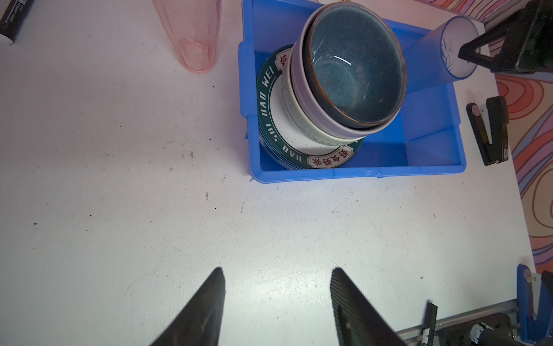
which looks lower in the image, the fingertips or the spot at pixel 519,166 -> the fingertips
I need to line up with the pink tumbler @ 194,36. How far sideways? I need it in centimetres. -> left 9.9 centimetres
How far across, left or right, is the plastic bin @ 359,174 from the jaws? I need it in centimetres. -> right 11.2 centimetres
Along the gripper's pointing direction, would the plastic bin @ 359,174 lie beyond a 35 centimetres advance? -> no
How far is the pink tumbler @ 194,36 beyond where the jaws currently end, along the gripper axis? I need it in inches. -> 8.7 inches
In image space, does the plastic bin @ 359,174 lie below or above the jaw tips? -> above
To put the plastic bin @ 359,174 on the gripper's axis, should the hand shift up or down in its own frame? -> down
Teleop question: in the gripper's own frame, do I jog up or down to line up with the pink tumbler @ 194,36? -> up
